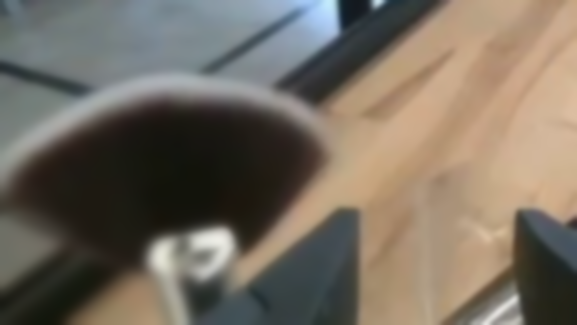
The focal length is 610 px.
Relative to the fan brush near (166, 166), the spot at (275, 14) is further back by 97.9 inches.
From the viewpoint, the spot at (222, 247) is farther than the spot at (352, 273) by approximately 2.2 inches.
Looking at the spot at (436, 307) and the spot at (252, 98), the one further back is the spot at (436, 307).
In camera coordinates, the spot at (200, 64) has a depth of 91.9 inches.
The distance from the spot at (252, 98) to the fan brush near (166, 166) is 1.0 inches.
